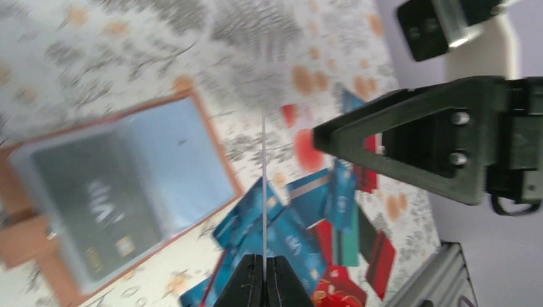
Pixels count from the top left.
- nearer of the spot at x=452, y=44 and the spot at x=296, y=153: spot at x=452, y=44
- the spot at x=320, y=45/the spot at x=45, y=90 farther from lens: spot at x=320, y=45
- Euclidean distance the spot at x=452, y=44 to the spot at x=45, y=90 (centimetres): 26.0
